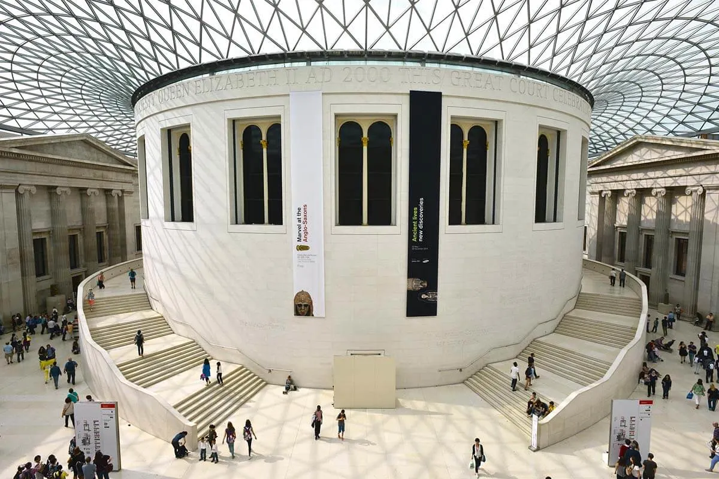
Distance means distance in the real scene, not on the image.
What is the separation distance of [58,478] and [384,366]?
1181 cm

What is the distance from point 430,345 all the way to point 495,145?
1102 centimetres

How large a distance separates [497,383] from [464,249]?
6.70 m

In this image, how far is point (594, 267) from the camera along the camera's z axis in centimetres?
3606

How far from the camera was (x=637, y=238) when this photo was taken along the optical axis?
37562mm

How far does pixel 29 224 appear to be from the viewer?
29906 mm

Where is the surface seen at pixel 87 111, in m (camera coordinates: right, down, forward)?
(-31.27, -14.72, 43.53)

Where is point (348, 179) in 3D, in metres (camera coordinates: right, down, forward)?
(-0.56, -3.02, 19.19)

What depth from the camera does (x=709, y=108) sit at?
38812mm

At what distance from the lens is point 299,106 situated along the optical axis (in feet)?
58.6

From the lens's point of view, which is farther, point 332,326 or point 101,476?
point 332,326

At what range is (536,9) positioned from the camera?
25156 mm

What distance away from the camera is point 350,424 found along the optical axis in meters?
15.9

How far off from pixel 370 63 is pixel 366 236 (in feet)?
27.6

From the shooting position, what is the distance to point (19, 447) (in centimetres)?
1400

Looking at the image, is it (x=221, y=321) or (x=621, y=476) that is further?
(x=221, y=321)

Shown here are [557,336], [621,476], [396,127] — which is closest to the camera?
[621,476]

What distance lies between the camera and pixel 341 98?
58.6 feet

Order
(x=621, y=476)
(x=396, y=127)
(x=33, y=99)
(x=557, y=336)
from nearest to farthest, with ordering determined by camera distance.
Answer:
1. (x=621, y=476)
2. (x=396, y=127)
3. (x=557, y=336)
4. (x=33, y=99)

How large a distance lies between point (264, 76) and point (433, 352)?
1598cm

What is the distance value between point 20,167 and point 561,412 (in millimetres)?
38935

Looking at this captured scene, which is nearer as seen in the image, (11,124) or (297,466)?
(297,466)

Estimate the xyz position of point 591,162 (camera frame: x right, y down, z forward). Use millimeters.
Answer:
(27319, -9083, 44625)
